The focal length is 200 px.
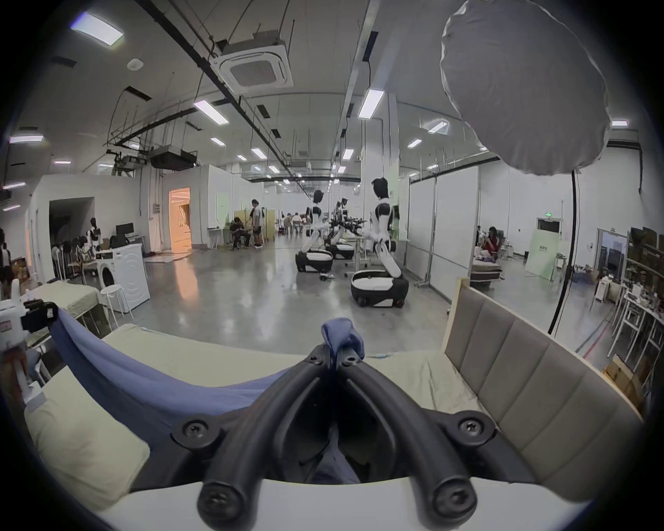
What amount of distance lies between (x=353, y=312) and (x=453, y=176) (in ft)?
7.383

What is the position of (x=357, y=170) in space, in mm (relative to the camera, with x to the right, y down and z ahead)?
(1053, -3987, 7624)

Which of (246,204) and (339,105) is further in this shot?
(246,204)

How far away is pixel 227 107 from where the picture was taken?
4632 millimetres

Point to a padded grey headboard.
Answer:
[520, 370]

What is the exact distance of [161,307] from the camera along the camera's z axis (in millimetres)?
2000

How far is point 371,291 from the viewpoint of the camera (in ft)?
7.403

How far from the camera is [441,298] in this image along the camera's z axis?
259.9 centimetres

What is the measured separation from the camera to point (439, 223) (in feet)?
8.698

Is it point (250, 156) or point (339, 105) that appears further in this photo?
point (250, 156)

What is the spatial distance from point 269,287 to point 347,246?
8.352ft

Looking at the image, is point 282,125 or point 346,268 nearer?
point 346,268

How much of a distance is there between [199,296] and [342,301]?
2142mm

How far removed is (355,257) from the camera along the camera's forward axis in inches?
174.43

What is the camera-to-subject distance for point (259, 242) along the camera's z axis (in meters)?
6.516

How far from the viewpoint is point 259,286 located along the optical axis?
3041mm

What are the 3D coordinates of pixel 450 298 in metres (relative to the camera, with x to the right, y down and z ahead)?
(1.642, 0.449, 2.404)

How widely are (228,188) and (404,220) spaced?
7.020 metres
